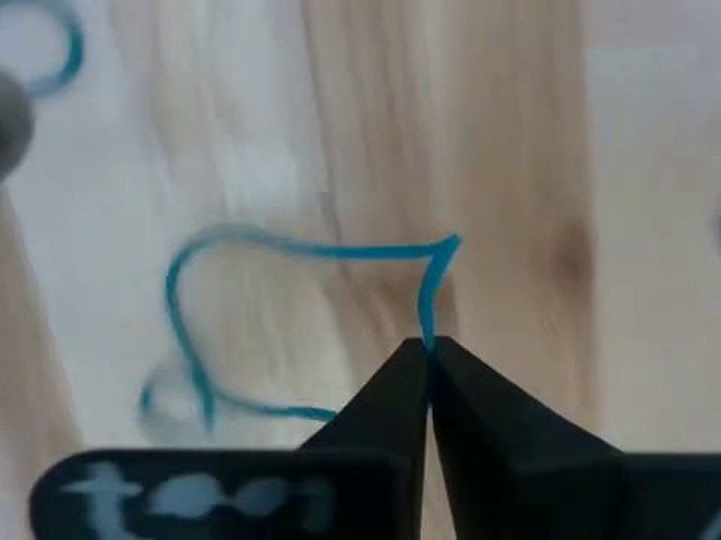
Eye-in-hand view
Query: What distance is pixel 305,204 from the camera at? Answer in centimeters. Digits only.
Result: 14.3
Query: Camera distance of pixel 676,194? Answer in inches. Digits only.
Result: 5.4
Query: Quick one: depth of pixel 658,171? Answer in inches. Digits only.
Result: 5.3
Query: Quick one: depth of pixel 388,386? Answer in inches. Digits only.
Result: 3.1
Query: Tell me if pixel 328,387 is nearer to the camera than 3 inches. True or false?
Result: False.
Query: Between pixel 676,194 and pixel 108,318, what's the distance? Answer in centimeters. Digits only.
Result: 17.4
